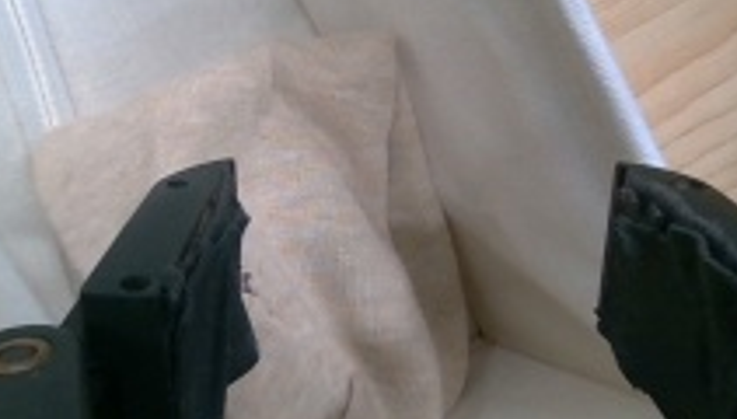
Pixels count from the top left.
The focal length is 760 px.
The distance between the lens and the bin near (518, 15) is 12.8 centimeters.
Measured from the camera, the surface at (494, 113) is 15.0 centimeters away.
The surface at (550, 309) appears at a camera distance of 17.1 centimeters.
The surface at (696, 162) is more remote from the camera than the beige sock-like cloth near (326, 246) by 10.0 centimeters.
The camera sees the surface at (351, 417) at a depth of 16.0 centimeters.
The surface at (256, 78) appears at a camera distance of 16.9 centimeters.
